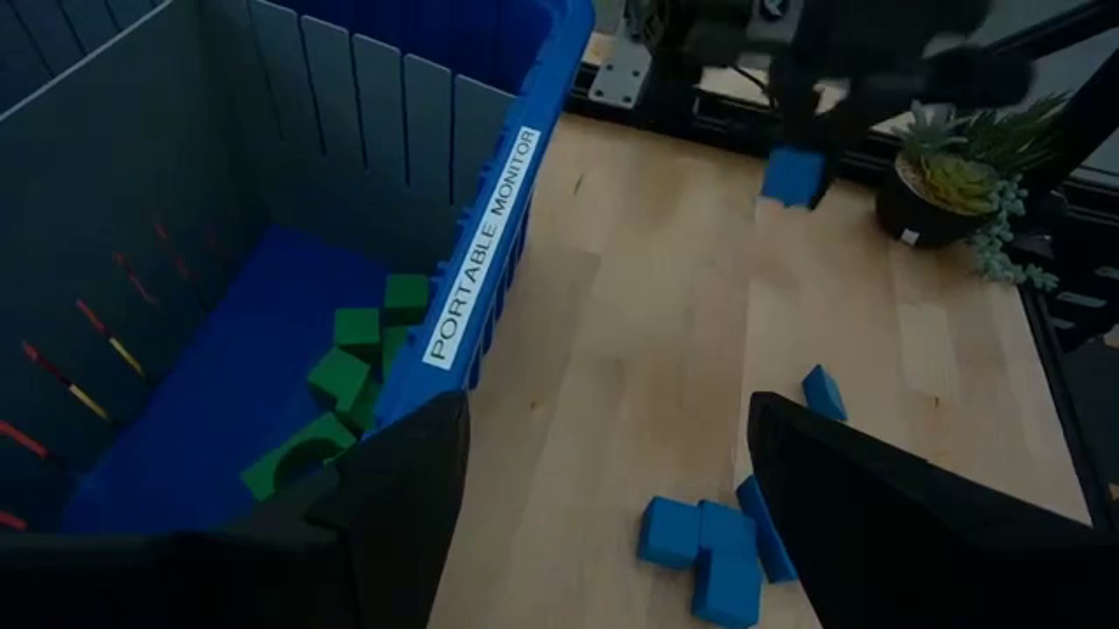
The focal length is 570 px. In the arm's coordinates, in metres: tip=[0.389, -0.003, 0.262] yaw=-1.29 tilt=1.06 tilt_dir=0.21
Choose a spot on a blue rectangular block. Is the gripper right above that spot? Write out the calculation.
Blue rectangular block: pixel (670, 523)
Where the gripper would land: below the picture
Gap right in the picture ≈ 0.077 m
Gap up in the picture ≈ 0.069 m
Picture right, in the arm's axes = (cos(yaw), sin(yaw)) = (cos(-1.29), sin(-1.29)) = (0.277, -0.961)
Picture up, in the arm's axes = (-sin(yaw), cos(yaw)) = (0.961, 0.277)
Move = gap right × picture right + gap up × picture up = 0.077 × (0.277, -0.961) + 0.069 × (0.961, 0.277) = (0.088, -0.055) m
New position = tip + move = (0.389, -0.003) + (0.088, -0.055) = (0.477, -0.058) m
Length of the move = √(0.088² + (-0.055)²) = 0.104 m
Lined up (within 0.02 m)? 0.104 ≥ 0.02, so no
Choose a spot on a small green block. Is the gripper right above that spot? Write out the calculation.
Small green block: pixel (406, 287)
Where the gripper would land: below the picture
Gap right in the picture ≈ -0.101 m
Gap up in the picture ≈ 0.231 m
Picture right, in the arm's axes = (cos(yaw), sin(yaw)) = (cos(-1.29), sin(-1.29)) = (0.277, -0.961)
Picture up, in the arm's axes = (-sin(yaw), cos(yaw)) = (0.961, 0.277)
Move = gap right × picture right + gap up × picture up = -0.101 × (0.277, -0.961) + 0.231 × (0.961, 0.277) = (0.194, 0.161) m
New position = tip + move = (0.389, -0.003) + (0.194, 0.161) = (0.583, 0.158) m
Length of the move = √(0.194² + 0.161²) = 0.252 m
Lined up (within 0.02 m)? 0.252 ≥ 0.02, so no
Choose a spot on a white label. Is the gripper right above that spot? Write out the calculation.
White label: pixel (472, 276)
Where the gripper would land: below the picture
Gap right in the picture ≈ -0.037 m
Gap up in the picture ≈ 0.091 m
Picture right, in the arm's axes = (cos(yaw), sin(yaw)) = (cos(-1.29), sin(-1.29)) = (0.277, -0.961)
Picture up, in the arm's axes = (-sin(yaw), cos(yaw)) = (0.961, 0.277)
Move = gap right × picture right + gap up × picture up = -0.037 × (0.277, -0.961) + 0.091 × (0.961, 0.277) = (0.077, 0.061) m
New position = tip + move = (0.389, -0.003) + (0.077, 0.061) = (0.466, 0.058) m
Length of the move = √(0.077² + 0.061²) = 0.098 m
Lined up (within 0.02 m)? 0.098 ≥ 0.02, so no
